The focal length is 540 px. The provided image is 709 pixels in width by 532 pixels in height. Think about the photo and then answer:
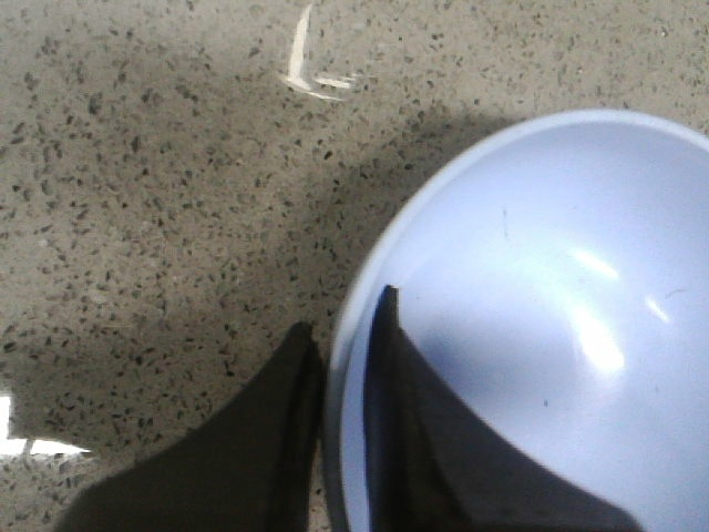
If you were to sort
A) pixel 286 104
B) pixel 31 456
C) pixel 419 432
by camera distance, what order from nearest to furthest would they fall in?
pixel 419 432 < pixel 31 456 < pixel 286 104

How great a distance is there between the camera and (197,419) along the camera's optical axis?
5.60 inches

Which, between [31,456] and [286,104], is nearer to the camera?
[31,456]

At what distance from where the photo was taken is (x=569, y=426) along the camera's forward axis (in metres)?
0.162

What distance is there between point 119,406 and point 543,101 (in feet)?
0.505

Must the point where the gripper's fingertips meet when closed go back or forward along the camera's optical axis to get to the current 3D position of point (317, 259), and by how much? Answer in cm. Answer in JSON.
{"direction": "forward", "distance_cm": 3.8}

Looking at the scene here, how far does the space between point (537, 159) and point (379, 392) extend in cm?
6.8

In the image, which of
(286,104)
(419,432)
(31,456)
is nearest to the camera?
(419,432)

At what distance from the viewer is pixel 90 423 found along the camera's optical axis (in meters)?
0.136

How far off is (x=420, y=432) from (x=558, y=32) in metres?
0.156

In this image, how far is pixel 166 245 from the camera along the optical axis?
0.469ft

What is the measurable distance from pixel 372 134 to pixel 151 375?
0.090 metres

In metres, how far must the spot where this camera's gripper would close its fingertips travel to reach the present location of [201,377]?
0.048

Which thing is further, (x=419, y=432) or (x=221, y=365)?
(x=221, y=365)

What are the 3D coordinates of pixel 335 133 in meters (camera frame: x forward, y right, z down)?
(0.158, -0.006, -0.032)

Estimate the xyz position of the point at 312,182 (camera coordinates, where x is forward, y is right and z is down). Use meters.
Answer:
(0.155, -0.012, -0.017)

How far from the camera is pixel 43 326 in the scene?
0.440ft

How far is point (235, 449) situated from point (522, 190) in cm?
10.3

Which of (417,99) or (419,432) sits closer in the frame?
(419,432)

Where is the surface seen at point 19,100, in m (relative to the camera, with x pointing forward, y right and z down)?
(0.136, -0.083, -0.035)

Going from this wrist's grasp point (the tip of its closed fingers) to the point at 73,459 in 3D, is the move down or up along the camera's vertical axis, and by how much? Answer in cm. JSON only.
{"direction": "down", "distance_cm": 1.9}

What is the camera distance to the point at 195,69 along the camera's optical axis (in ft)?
0.486

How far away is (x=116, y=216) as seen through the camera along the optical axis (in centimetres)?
14.0

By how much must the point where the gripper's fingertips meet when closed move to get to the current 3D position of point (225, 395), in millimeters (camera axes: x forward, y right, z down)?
(28, -34, 7)

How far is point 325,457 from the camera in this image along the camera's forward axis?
0.099m

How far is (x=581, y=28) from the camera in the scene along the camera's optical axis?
0.185 metres

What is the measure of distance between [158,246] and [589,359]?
0.127 metres
